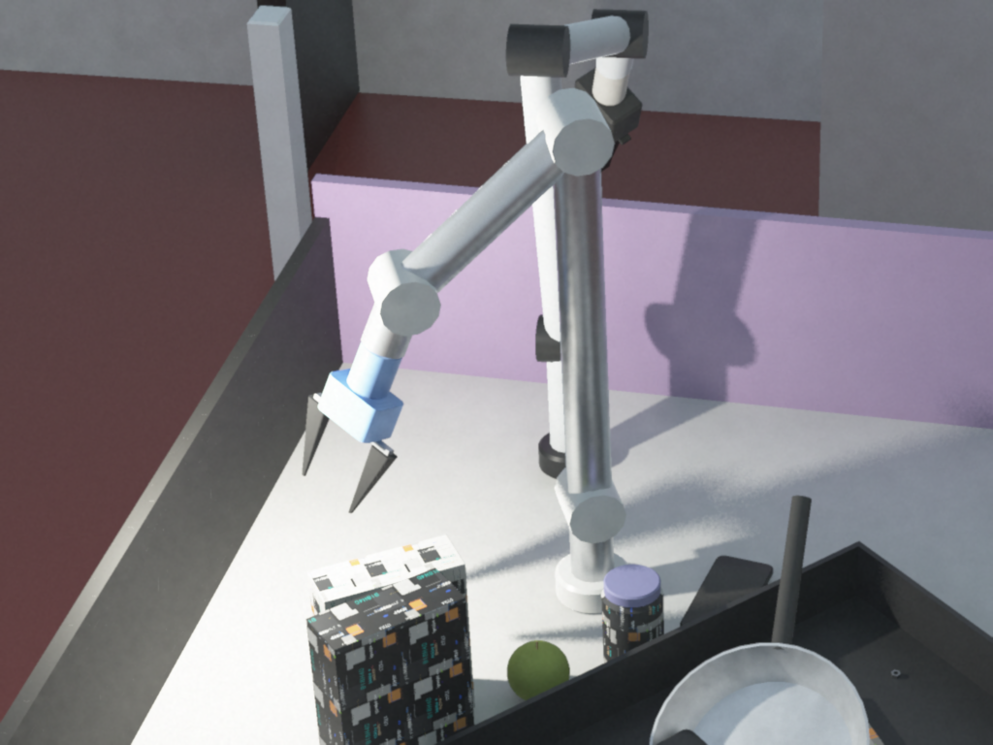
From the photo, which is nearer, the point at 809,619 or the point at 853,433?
the point at 809,619

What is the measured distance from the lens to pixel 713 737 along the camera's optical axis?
2.88 meters

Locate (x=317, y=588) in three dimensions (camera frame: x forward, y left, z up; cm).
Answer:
(288.6, 19.3, -23.3)

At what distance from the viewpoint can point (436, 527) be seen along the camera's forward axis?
3314 millimetres

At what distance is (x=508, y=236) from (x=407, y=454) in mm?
311

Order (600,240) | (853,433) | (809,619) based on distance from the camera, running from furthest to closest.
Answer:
(853,433) > (809,619) > (600,240)

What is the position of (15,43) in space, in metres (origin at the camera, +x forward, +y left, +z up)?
(5.966, 1.076, 0.736)

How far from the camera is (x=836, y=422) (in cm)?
346.4

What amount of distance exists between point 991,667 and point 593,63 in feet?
9.47

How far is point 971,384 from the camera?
11.174 feet

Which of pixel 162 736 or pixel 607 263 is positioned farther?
pixel 607 263

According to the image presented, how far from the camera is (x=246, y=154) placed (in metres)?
5.62

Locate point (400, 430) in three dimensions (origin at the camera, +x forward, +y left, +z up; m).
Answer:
(3.497, 0.125, -0.076)

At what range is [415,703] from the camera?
2880 mm

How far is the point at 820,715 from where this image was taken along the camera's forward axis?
2.85m

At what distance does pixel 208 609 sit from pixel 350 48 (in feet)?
8.93

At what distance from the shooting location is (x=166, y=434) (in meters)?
4.75

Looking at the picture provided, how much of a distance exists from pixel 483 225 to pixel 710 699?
0.57 meters

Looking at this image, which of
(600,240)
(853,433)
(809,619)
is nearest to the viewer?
(600,240)

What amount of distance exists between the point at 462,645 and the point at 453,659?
0.02 m

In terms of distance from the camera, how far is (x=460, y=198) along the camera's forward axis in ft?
11.31

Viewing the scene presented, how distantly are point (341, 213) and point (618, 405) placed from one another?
1.453 ft
